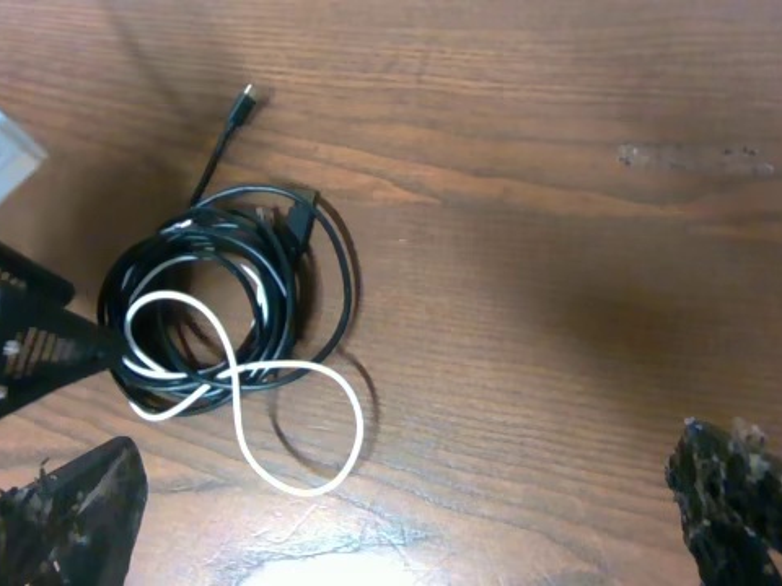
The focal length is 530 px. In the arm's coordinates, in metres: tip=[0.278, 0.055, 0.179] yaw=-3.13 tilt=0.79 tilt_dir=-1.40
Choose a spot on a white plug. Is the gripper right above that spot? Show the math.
White plug: pixel (2, 155)
Going straight down, the gripper lands at: (454, 485)
Offset right in the picture ≈ -0.173 m
Offset up in the picture ≈ 0.125 m
Picture right, in the arm's axes = (cos(yaw), sin(yaw)) = (cos(-3.13), sin(-3.13)) = (-1.000, -0.012)
Picture up, in the arm's axes = (-sin(yaw), cos(yaw)) = (0.012, -1.000)
Move = offset right * picture right + offset up * picture up = -0.173 * (-1.000, -0.012) + 0.125 * (0.012, -1.000) = (0.174, -0.123) m
New position = tip + move = (0.278, 0.055) + (0.174, -0.123) = (0.452, -0.068) m
Length of the move = sqrt(0.174^2 + (-0.123)^2) = 0.213 m
Lined up (within 0.02 m)? 0.213 >= 0.02, so no
